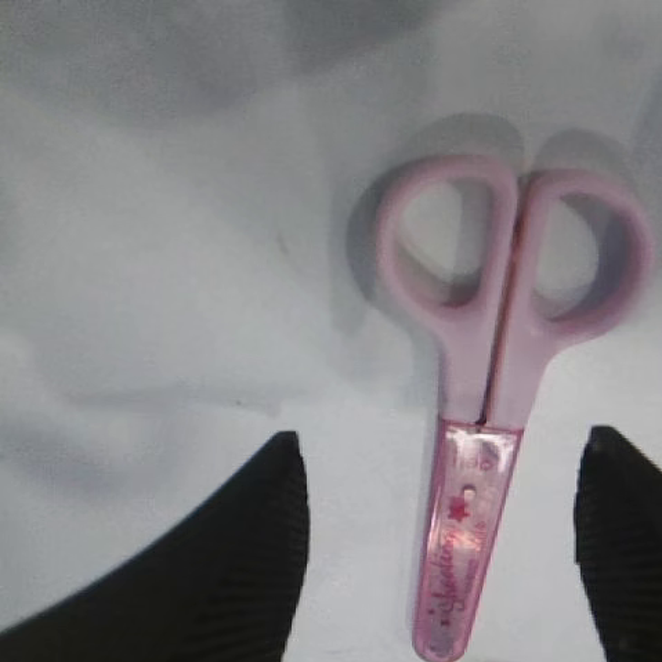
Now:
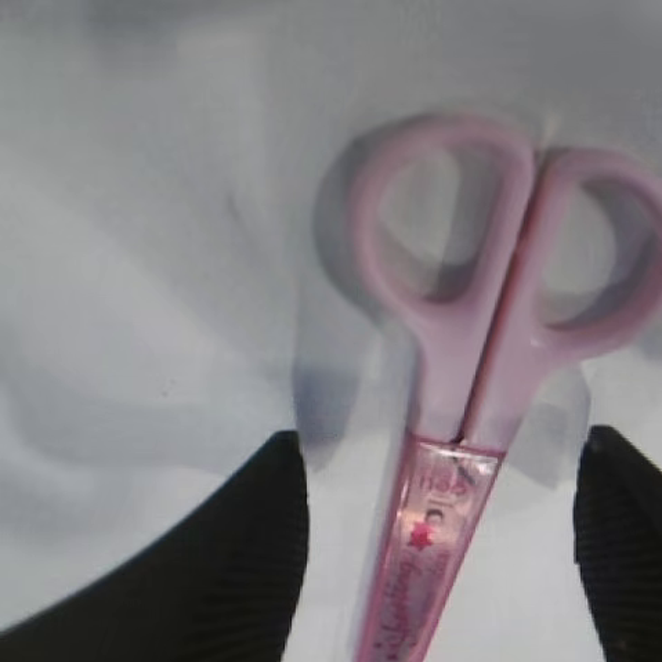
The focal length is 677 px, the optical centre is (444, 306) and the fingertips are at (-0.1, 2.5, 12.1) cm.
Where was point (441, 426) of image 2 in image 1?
[466, 411]
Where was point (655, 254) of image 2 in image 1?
[630, 251]
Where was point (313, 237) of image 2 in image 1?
[345, 259]
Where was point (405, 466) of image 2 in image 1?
[440, 447]
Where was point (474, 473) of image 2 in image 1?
[498, 450]
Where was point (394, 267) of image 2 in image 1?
[414, 280]
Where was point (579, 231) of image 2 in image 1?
[563, 238]
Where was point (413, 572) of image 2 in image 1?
[456, 542]
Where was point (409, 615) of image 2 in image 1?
[456, 582]
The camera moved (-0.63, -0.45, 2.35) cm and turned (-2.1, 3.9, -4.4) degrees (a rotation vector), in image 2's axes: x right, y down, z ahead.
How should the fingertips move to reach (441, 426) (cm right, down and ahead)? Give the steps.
Same point in image 1: (466, 411)
Lens distortion: small
Without the rotation = (466, 411) rotated by (2.1, -3.9, 4.4) degrees = (413, 385)
Disparity in y = 385 - 426 = -41 px
Pixels from centre = 385 - 306 = 79 px
Depth = (focal length * move down - pixels from centre * move ahead) / disparity = (677 * (-0.45) - 79 * 2.35) / (-41) = (-304.65 - 185.65) / (-41) = -490.3 / (-41) = 12.0 cm
Right of the camera = (x - centre x) * depth / focal length = (441 - 444) * 12.0 / 677 = -0.1 cm
Down from the camera = (y - centre y) * depth / focal length = (426 - 306) * 12.0 / 677 = 2.1 cm
Offset = (right, down, depth) - fingertips = (-0.1, 2.1, 12.0) - (-0.1, 2.5, 12.1) = (0.0, -0.4, -0.1) cm
Would closing now pinch that exact spot? yes
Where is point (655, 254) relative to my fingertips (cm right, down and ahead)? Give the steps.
Same point in image 1: (630, 251)
Lens distortion: small
Without the rotation = (630, 251) rotated by (2.1, -3.9, 4.4) degrees = (586, 240)
Disparity in x = 586 - 655 = -69 px
Pixels from centre = 586 - 444 = 142 px
Depth = (focal length * move right - pixels from centre * move ahead) / disparity = (677 * (-0.63) - 142 * 2.35) / (-69) = (-426.51 - 333.7) / (-69) = -760.21 / (-69) = 11.0 cm
Right of the camera = (x - centre x) * depth / focal length = (655 - 444) * 11.0 / 677 = 3.4 cm
Down from the camera = (y - centre y) * depth / focal length = (254 - 306) * 11.0 / 677 = -0.8 cm
Offset = (right, down, depth) - fingertips = (3.4, -0.8, 11.0) - (-0.1, 2.5, 12.1) = (3.5, -3.3, -1.1) cm
Would closing now pinch that exact spot? no
